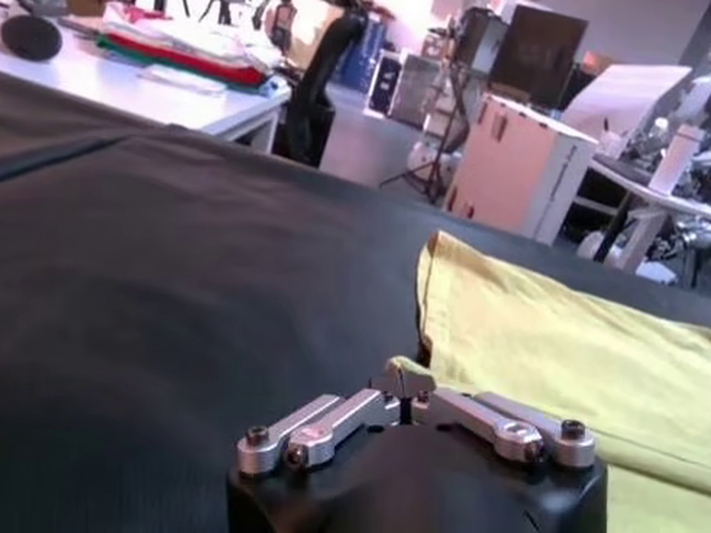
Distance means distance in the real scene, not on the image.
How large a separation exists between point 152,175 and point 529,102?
200.3 cm

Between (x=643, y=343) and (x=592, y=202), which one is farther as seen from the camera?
(x=592, y=202)

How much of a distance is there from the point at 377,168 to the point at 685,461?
3.700 meters

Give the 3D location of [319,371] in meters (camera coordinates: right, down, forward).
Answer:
(-0.020, 0.058, 0.263)

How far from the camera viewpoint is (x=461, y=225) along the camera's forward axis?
545mm

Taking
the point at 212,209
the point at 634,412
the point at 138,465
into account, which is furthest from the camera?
the point at 212,209

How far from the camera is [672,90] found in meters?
2.092

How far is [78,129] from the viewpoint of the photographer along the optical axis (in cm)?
48.0

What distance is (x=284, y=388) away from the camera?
24.4 centimetres

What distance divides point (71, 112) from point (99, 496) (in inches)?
18.54

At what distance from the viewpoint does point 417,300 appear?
1.192ft

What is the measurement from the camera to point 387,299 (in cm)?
35.3

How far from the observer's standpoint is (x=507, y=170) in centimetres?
136.5

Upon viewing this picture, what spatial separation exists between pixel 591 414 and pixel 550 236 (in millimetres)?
1031

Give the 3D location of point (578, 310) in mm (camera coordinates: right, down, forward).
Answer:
(202, 40, 418)

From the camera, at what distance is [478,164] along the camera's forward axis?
159.6 centimetres

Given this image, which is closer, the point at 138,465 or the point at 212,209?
the point at 138,465

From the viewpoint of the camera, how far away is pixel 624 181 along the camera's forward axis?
135.9 centimetres

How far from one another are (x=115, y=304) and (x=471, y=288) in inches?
10.42

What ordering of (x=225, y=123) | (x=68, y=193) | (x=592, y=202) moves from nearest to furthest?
1. (x=68, y=193)
2. (x=225, y=123)
3. (x=592, y=202)

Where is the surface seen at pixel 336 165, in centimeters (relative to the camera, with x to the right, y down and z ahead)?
(-13.7, -75.5, 359.2)

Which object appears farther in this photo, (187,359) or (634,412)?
(634,412)

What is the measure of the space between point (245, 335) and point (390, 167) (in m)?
3.859
